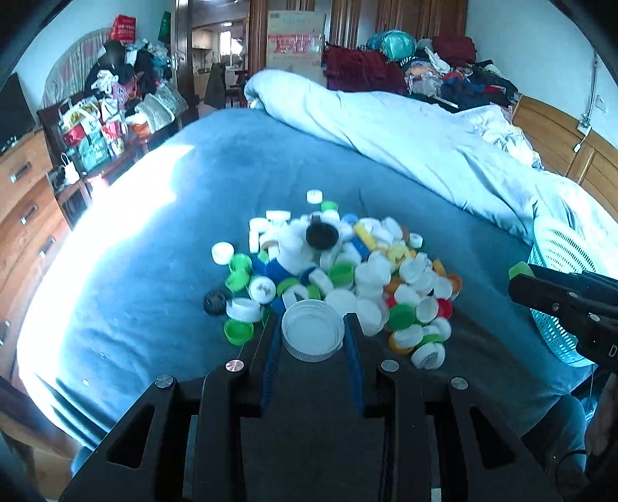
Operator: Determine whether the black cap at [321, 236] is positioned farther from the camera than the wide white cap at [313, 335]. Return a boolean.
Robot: true
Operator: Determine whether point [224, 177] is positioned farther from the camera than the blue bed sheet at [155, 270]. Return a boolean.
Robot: true
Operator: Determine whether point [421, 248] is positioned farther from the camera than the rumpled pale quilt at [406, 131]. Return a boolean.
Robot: false
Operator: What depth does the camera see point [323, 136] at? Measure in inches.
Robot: About 28.0 in.
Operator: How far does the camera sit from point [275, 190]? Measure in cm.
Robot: About 45.1 cm.
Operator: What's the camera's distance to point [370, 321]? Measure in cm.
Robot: That's 22.5 cm.
